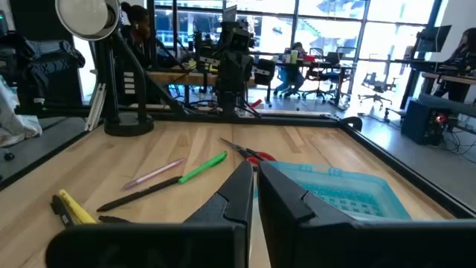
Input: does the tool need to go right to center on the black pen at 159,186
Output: No
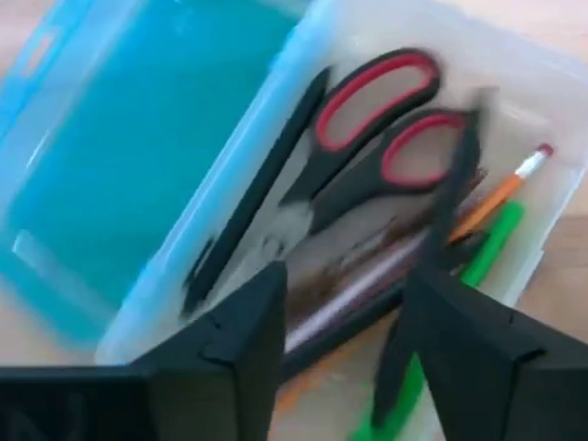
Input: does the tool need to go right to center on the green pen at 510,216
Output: Yes
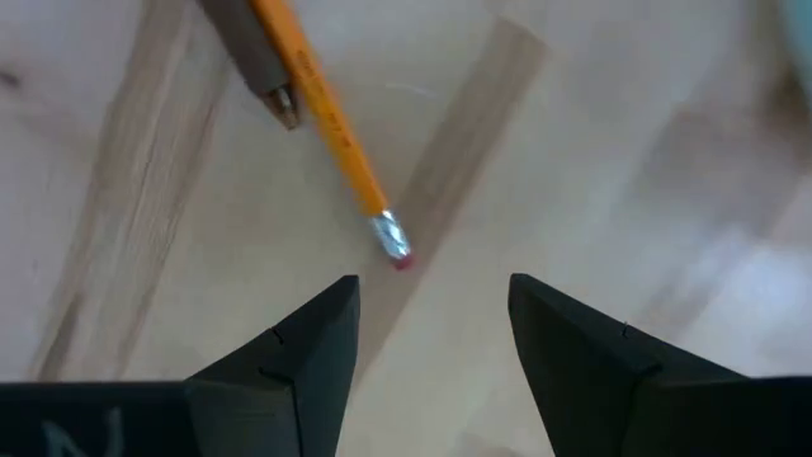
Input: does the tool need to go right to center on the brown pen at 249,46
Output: No
